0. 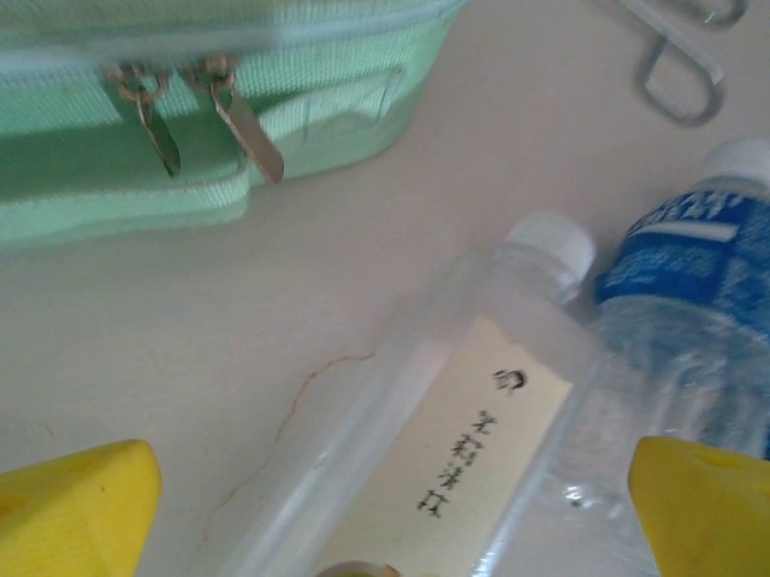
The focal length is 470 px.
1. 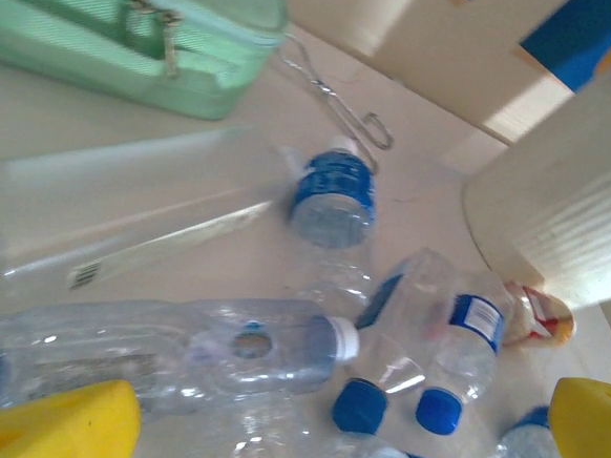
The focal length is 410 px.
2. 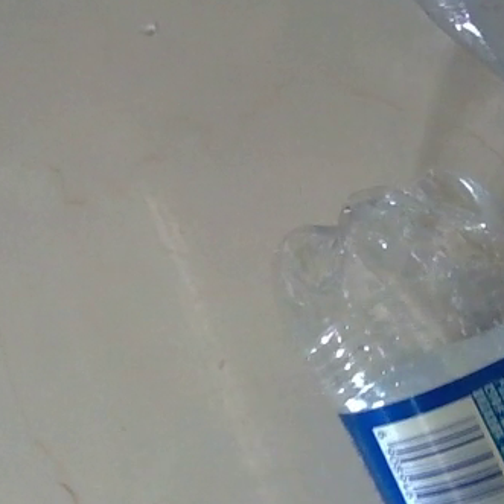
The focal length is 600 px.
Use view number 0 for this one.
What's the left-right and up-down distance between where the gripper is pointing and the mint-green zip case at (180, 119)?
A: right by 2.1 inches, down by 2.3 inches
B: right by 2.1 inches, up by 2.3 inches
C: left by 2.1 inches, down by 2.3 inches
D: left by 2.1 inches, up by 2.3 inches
D
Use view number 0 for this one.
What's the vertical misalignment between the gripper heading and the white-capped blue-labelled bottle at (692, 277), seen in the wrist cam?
Up by 0.4 inches
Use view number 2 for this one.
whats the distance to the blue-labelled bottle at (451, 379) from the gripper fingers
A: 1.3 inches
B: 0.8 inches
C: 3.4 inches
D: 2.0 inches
D
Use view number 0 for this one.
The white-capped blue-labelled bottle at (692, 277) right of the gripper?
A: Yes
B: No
A
